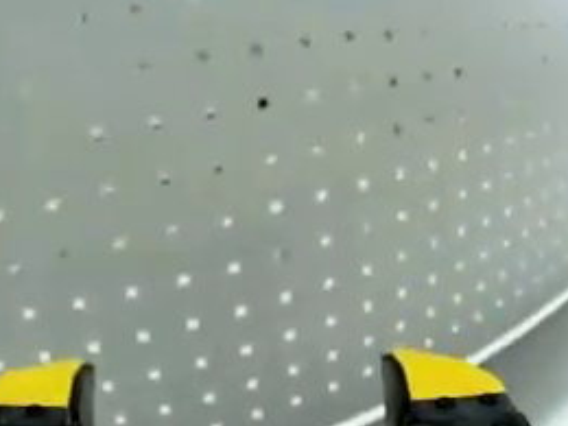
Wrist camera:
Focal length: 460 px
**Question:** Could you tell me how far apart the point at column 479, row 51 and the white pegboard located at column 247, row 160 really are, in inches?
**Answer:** 7 inches

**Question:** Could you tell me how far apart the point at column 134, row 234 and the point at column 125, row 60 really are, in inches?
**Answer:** 3 inches

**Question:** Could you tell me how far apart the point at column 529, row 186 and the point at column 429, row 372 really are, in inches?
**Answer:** 11 inches

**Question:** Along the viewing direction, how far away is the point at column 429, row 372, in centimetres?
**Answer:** 10 centimetres

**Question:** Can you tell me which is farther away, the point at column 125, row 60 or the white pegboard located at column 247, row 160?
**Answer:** the white pegboard located at column 247, row 160

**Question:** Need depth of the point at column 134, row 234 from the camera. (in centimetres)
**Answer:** 21 centimetres

